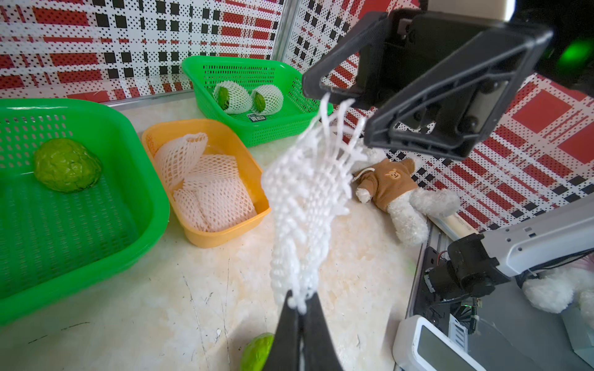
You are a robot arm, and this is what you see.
[INFO] closer to camera (the point at (100, 72) vs the yellow tub located at (205, 239)): The yellow tub located at (205, 239)
[INFO] distance from the yellow tub located at (205, 239) to the point at (262, 117): 409 mm
[INFO] range to the point at (104, 204): 320 mm
[INFO] d(the point at (104, 204), the point at (467, 305)): 722 mm
[INFO] closer to camera (the point at (262, 117) vs the point at (106, 242)): The point at (106, 242)
[INFO] the point at (163, 162) depth (from camera): 358 mm
